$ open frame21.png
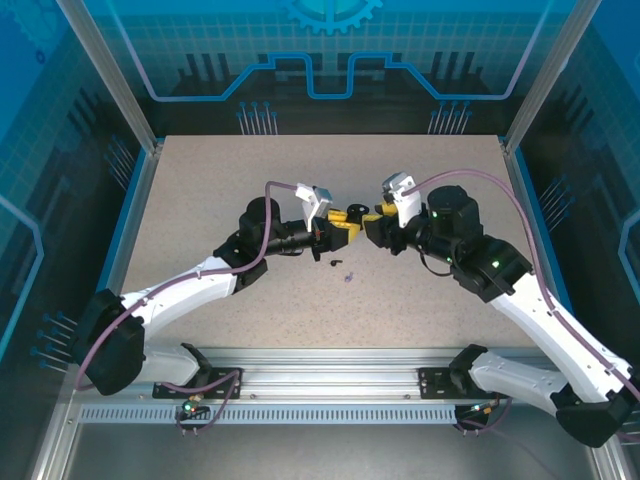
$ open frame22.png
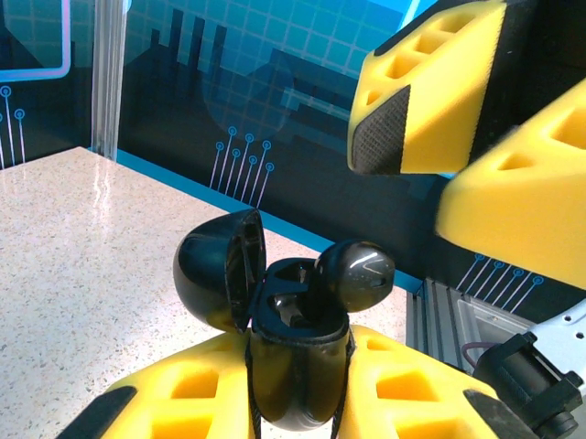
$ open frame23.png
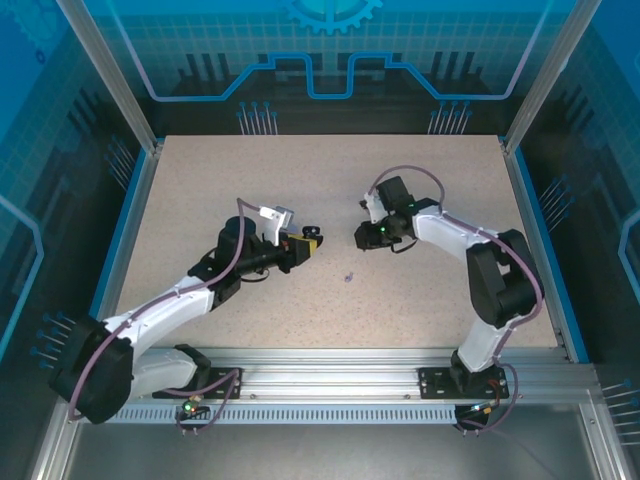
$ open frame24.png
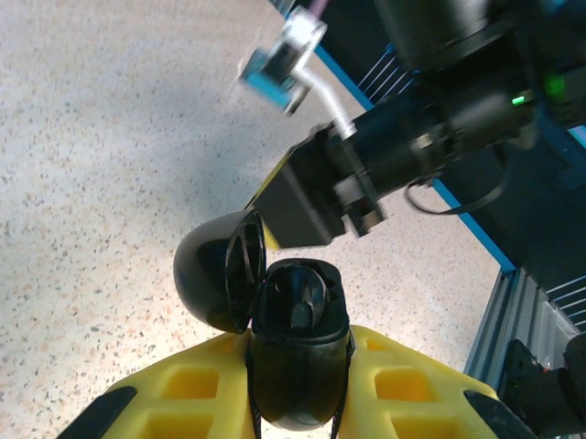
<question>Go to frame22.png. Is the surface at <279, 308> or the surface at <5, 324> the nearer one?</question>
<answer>The surface at <279, 308></answer>
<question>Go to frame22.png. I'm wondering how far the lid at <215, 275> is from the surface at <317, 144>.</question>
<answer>~60.6cm</answer>
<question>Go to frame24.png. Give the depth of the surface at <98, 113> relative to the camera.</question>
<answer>~32.9cm</answer>
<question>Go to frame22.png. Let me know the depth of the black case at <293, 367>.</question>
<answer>~6.5cm</answer>
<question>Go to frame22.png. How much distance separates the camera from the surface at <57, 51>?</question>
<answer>~59.6cm</answer>
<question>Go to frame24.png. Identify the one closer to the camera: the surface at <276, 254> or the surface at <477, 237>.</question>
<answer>The surface at <276, 254></answer>
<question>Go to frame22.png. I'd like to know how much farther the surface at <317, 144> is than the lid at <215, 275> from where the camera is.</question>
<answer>~58.4cm</answer>
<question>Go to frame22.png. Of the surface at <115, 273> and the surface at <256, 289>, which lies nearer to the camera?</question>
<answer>The surface at <256, 289></answer>
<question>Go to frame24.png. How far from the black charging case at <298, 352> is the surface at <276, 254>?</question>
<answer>~28.8cm</answer>
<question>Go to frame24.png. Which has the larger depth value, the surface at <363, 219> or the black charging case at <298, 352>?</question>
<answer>The surface at <363, 219></answer>
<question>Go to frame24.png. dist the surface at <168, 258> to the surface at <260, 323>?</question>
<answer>~23.8cm</answer>
